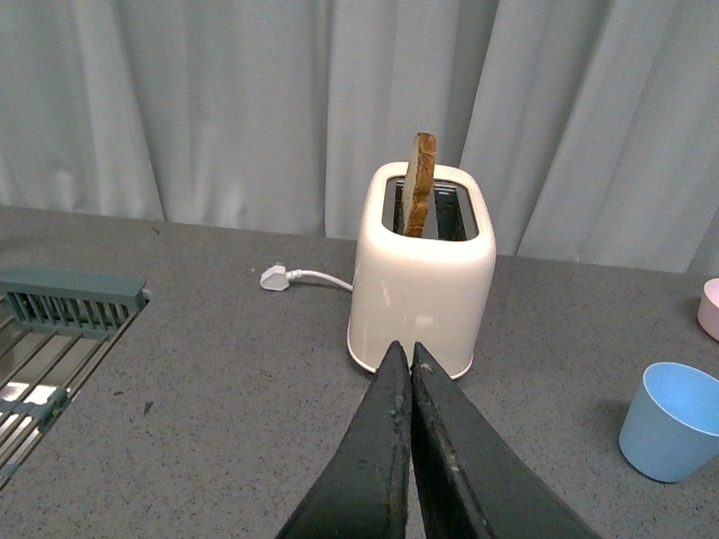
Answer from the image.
**camera to pixel (635, 69) distance pls
Tell me briefly.**
Approximately 21.3 in.

**I'm trying to figure out how much farther back pixel (349, 19) is than pixel (639, 426). Any idea? Tell me briefly.**
Pixel (349, 19) is 6.5 in farther back.

**Pixel (639, 426) and pixel (362, 57): distance? Tell me briefly.**
That's roughly 20.2 in.

**Estimate the camera's range to pixel (606, 361). Tell me briefly.**
Roughly 20.6 in.

**Check: pixel (300, 338) nearer than 40 in to camera?**
yes

**Say the depth of pixel (362, 57). Tell me briefly.**
About 22.7 in from the camera.

**Compute the norm of the vector from pixel (300, 338) to pixel (422, 42). Tell me briefly.**
Close to 15.6 in.

